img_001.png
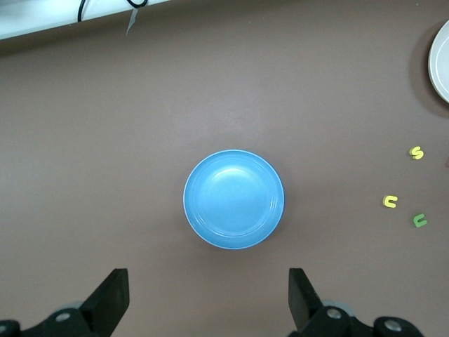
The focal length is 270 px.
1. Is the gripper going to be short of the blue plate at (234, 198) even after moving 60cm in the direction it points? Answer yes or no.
no
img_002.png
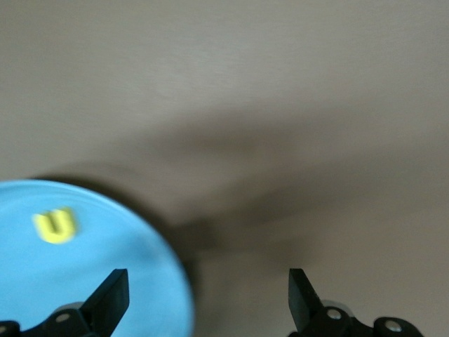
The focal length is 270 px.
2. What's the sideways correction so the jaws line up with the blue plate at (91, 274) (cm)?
left by 9cm
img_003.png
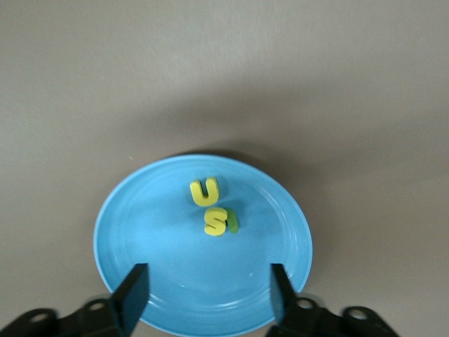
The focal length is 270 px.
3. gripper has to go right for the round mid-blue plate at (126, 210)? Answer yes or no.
no
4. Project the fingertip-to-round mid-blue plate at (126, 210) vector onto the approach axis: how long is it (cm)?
approximately 9cm
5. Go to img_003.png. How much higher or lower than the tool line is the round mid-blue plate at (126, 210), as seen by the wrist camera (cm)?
up by 2cm
